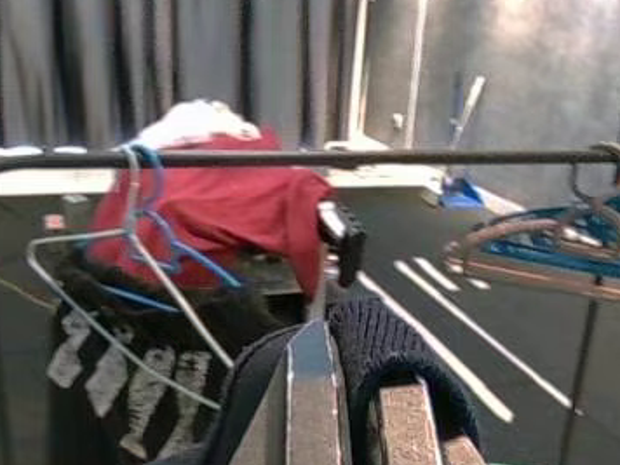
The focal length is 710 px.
Find the depth of pixel (399, 453). Round it. Write numbers in words. -> seven centimetres
Find the depth of pixel (253, 450). Round it. Write numbers in words. -> eight centimetres
Find the depth of pixel (573, 230). Round it. Write numbers in words. -> ninety-four centimetres
